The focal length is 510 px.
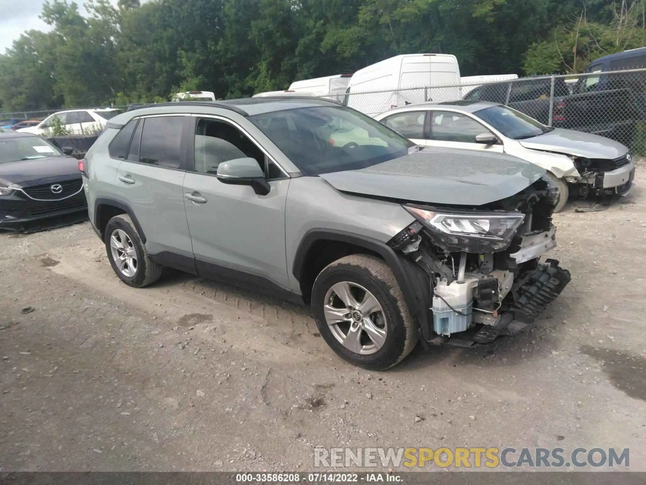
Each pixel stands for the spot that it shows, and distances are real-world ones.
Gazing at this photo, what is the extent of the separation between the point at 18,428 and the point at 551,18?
2810 centimetres

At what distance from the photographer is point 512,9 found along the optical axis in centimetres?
2406

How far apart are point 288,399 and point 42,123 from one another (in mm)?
18046

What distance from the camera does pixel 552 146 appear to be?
23.2 ft

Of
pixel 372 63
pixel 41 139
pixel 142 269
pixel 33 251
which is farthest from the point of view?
pixel 372 63

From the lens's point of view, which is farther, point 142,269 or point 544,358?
point 142,269

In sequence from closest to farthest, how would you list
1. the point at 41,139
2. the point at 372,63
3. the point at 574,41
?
1. the point at 41,139
2. the point at 574,41
3. the point at 372,63

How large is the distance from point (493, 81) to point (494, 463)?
392 inches

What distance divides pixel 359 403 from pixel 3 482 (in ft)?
6.83

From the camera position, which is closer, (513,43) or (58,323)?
(58,323)

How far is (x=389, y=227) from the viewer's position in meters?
3.23

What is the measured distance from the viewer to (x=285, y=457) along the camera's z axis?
2910mm

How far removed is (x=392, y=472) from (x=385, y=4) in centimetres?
2549

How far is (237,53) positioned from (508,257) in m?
29.6

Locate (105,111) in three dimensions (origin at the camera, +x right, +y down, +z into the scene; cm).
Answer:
(-730, -439, 1717)

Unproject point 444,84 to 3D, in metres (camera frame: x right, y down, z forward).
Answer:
(2.96, -3.86, 12.51)

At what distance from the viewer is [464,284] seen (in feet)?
10.4

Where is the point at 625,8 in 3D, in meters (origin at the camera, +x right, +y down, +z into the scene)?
(12.29, -9.52, 20.81)

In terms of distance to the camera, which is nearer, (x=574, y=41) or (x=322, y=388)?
(x=322, y=388)

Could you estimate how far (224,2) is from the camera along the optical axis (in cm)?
3002

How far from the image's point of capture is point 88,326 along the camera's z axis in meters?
4.75

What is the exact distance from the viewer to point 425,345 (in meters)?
3.37

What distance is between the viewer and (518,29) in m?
24.6
